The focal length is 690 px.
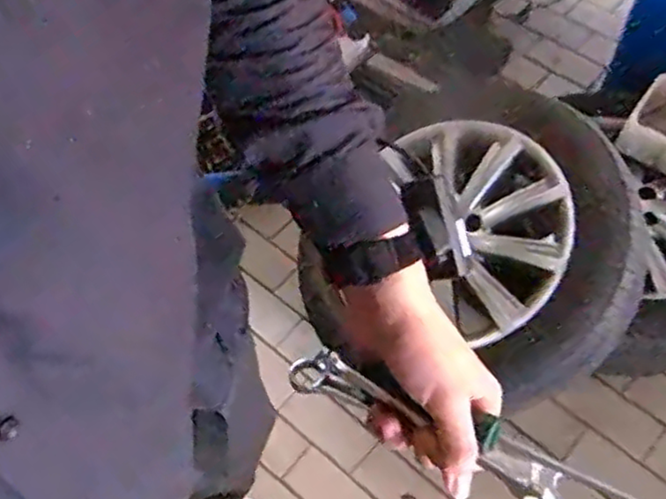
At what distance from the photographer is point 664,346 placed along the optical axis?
1520mm

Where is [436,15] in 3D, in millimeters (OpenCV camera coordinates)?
(272, -642, 1963)

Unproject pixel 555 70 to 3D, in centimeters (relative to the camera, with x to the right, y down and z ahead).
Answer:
(57.5, -47.0, 192.3)

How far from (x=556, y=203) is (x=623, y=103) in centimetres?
54.0

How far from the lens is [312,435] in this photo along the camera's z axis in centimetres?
144.4

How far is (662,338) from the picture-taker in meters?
1.51

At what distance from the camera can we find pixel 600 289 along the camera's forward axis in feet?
4.52

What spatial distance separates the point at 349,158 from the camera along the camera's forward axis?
1.446ft

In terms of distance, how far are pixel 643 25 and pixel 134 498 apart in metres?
1.58

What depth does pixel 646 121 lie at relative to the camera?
1665 millimetres

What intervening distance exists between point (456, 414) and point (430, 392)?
2.0cm

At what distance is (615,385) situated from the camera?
5.014 ft

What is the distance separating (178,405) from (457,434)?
0.18 m

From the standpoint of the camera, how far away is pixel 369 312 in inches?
17.44

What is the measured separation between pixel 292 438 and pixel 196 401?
3.340ft

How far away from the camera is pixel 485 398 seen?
452 millimetres

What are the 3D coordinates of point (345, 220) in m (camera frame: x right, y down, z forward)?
(0.006, -0.018, 0.442)
